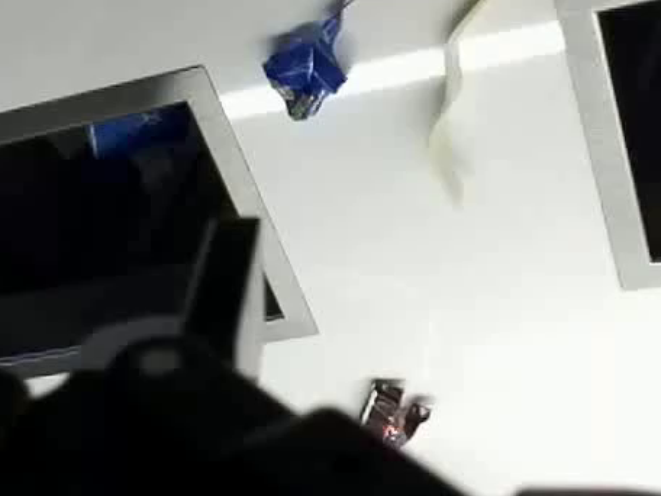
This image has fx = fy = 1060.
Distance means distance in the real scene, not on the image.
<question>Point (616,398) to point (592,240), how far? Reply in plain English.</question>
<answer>Point (592,240) lies at a distance from point (616,398) of about 11.6 cm.</answer>
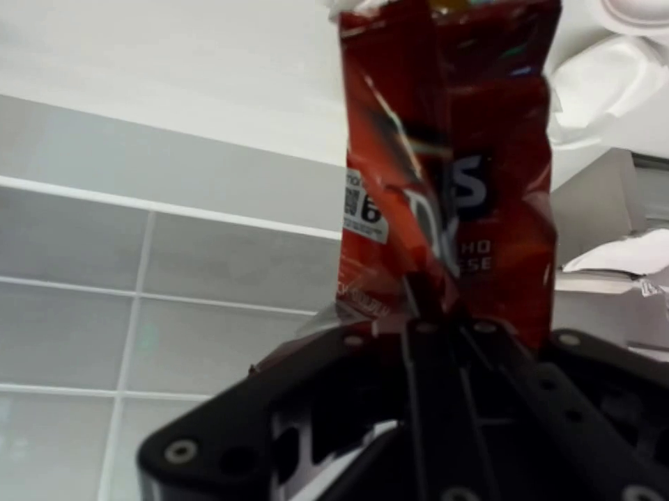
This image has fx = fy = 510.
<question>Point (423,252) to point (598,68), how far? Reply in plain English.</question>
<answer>Point (598,68) lies at a distance from point (423,252) of about 44.3 cm.</answer>
